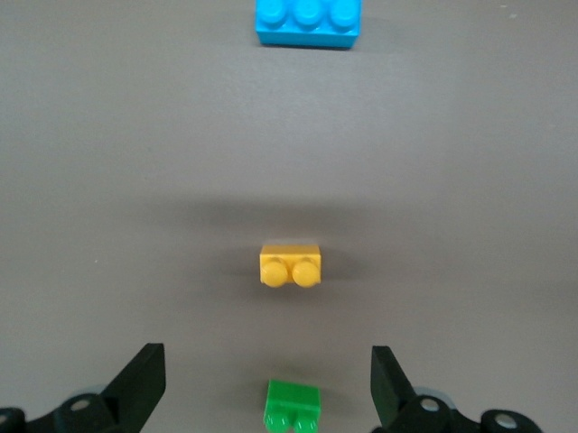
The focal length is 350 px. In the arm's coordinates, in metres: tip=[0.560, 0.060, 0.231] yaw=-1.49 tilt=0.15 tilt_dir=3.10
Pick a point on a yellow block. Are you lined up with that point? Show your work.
Yellow block: pixel (285, 263)
Where the gripper would land: (286, 227)
Offset right in the picture ≈ 0.001 m
Offset up in the picture ≈ -0.028 m
Picture right, in the arm's axes = (cos(yaw), sin(yaw)) = (cos(-1.49), sin(-1.49)) = (0.081, -0.997)
Picture up, in the arm's axes = (-sin(yaw), cos(yaw)) = (0.997, 0.081)
Move = offset right × picture right + offset up × picture up = 0.001 × (0.081, -0.997) + (-0.028) × (0.997, 0.081) = (-0.028, -0.003) m
Target = tip + move = (0.560, 0.060) + (-0.028, -0.003) = (0.532, 0.057) m
Length of the move = √((-0.028)² + (-0.003)²) = 0.028 m
Lined up (within 0.02 m)? 0.028 ≥ 0.02, so no
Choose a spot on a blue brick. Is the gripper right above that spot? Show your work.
Blue brick: pixel (310, 23)
Where the gripper would land: (286, 227)
Offset right in the picture ≈ 0.026 m
Offset up in the picture ≈ 0.194 m
Picture right, in the arm's axes = (cos(yaw), sin(yaw)) = (cos(-1.49), sin(-1.49)) = (0.081, -0.997)
Picture up, in the arm's axes = (-sin(yaw), cos(yaw)) = (0.997, 0.081)
Move = offset right × picture right + offset up × picture up = 0.026 × (0.081, -0.997) + 0.194 × (0.997, 0.081) = (0.196, -0.010) m
Target = tip + move = (0.560, 0.060) + (0.196, -0.010) = (0.756, 0.050) m
Length of the move = √(0.196² + (-0.010)²) = 0.196 m
Lined up (within 0.02 m)? 0.196 ≥ 0.02, so no
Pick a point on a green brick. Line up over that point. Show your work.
Green brick: pixel (293, 403)
Where the gripper would land: (286, 227)
Offset right in the picture ≈ 0.006 m
Offset up in the picture ≈ -0.198 m
Picture right, in the arm's axes = (cos(yaw), sin(yaw)) = (cos(-1.49), sin(-1.49)) = (0.081, -0.997)
Picture up, in the arm's axes = (-sin(yaw), cos(yaw)) = (0.997, 0.081)
Move = offset right × picture right + offset up × picture up = 0.006 × (0.081, -0.997) + (-0.198) × (0.997, 0.081) = (-0.197, -0.022) m
Target = tip + move = (0.560, 0.060) + (-0.197, -0.022) = (0.363, 0.038) m
Length of the move = √((-0.197)² + (-0.022)²) = 0.198 m
Lined up before the move (within 0.02 m)? 0.198 ≥ 0.02, so no
